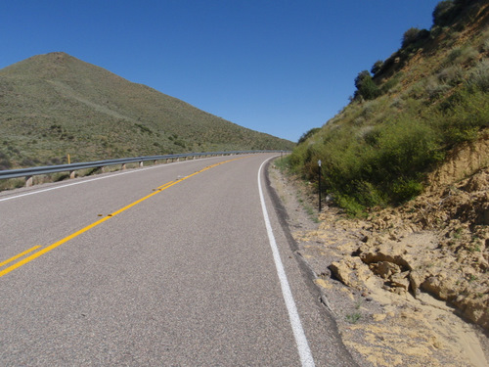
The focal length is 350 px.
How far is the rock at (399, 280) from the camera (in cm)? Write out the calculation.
Opposite edges: (390, 281), (409, 281)
Real span: about 27.2 cm
Span in pixels = 409 - 390 = 19 px
Distance = focal length * real span / span in pixels = 350 * 27.2 / 19 = 501.1 cm
